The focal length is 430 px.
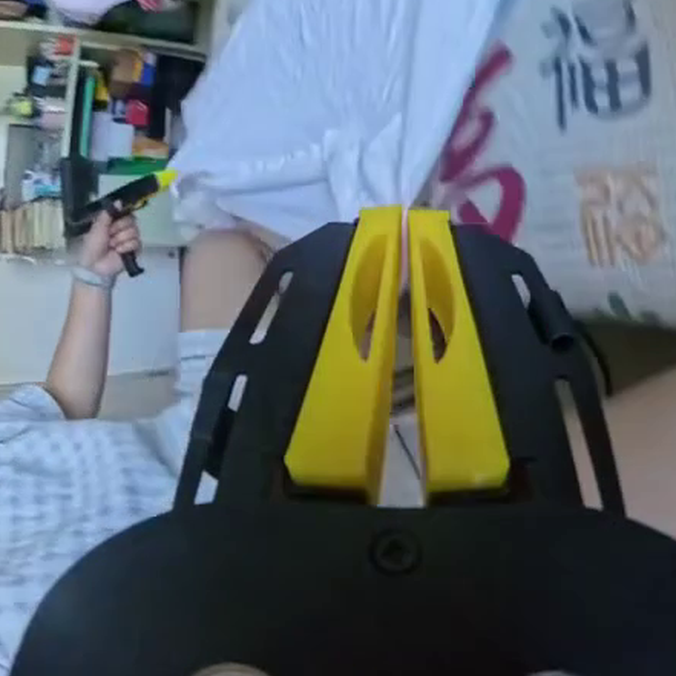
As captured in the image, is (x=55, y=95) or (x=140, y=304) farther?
(x=140, y=304)

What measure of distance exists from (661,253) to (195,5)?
3.151m

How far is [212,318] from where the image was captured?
670 mm

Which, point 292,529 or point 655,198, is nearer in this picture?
point 292,529

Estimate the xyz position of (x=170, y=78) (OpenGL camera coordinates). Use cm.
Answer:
(-108.1, 149.2, -220.3)

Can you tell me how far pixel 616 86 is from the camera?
20.0cm

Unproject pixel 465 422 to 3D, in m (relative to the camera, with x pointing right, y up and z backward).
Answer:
(0.020, -0.014, -0.070)

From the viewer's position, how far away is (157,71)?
2.163m

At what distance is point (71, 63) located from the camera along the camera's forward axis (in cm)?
193.0

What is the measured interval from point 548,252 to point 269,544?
0.289m

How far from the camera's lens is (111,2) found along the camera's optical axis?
1356 mm

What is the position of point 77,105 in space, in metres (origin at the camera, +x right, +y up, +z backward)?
(-1.623, 1.256, -2.074)

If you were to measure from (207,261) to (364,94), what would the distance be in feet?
1.421

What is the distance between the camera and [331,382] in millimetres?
78

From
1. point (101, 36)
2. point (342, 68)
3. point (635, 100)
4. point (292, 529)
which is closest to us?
point (292, 529)

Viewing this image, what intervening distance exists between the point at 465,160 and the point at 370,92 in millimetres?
163

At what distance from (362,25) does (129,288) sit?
3001 millimetres

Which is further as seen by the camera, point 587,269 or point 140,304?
point 140,304

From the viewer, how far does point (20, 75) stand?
211.2cm

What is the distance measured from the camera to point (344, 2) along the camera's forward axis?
423 millimetres

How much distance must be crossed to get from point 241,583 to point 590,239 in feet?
0.929

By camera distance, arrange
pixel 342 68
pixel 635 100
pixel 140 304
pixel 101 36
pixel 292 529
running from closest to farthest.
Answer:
pixel 292 529 → pixel 635 100 → pixel 342 68 → pixel 101 36 → pixel 140 304

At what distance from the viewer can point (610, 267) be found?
248mm
